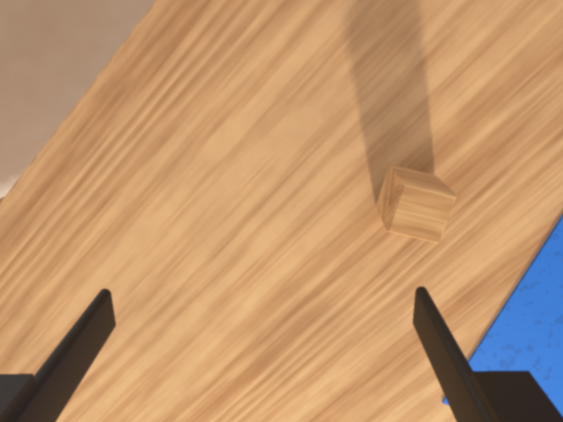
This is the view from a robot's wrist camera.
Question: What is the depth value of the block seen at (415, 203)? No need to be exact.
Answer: The camera is 28 cm from the block seen at (415, 203).

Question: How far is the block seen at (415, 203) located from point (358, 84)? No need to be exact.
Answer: Approximately 9 cm.

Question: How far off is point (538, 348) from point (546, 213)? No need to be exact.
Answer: ~11 cm

